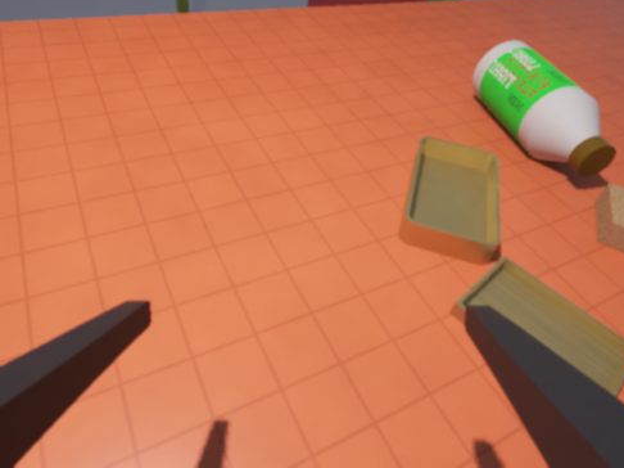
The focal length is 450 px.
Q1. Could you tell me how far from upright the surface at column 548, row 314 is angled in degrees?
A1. 90 deg.

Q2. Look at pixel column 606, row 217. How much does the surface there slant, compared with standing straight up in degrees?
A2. 1 deg.

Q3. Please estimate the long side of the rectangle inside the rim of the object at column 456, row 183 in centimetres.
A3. 10.2cm.

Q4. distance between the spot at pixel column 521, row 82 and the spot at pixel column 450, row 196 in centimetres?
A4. 13.2cm.

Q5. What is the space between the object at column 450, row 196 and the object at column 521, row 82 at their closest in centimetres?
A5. 4.2cm.

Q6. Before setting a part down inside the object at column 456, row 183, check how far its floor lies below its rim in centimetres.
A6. 1.7cm.

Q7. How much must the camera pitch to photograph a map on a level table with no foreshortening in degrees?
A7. 44 deg.

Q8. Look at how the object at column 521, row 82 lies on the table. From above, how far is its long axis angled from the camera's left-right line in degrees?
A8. 77 deg.

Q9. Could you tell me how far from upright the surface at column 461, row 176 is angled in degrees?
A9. 90 deg.

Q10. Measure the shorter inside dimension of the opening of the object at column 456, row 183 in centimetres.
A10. 5.7cm.

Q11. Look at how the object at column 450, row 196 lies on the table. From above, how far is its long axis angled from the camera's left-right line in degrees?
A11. 73 deg.

